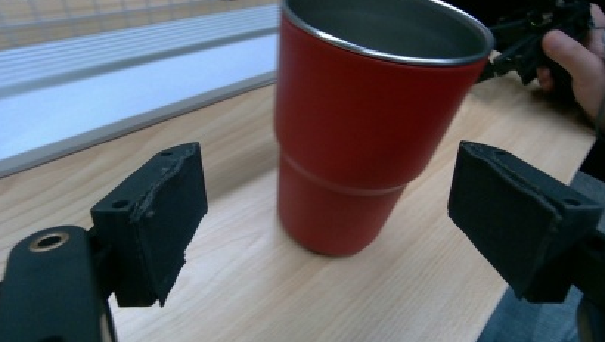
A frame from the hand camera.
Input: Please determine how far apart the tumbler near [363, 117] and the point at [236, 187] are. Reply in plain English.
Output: The point at [236, 187] lies at a distance from the tumbler near [363, 117] of about 134 millimetres.
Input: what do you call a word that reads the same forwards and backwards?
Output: it's called a palindrome.
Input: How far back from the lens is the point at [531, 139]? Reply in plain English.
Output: The z-distance from the camera to the point at [531, 139] is 332 millimetres.
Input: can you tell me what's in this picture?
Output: a red cup with a silver rim sits on a light wood surface between two black gripper fingers, with a hand holding something black in the background.
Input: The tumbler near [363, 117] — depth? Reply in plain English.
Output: Measured from the camera, the tumbler near [363, 117] is 123 millimetres away.
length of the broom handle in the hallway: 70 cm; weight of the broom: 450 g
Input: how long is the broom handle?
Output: the broom handle is 70 cm long.
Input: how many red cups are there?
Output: just one
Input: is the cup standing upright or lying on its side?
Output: it's standing upright.
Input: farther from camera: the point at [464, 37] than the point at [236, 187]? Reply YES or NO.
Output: NO
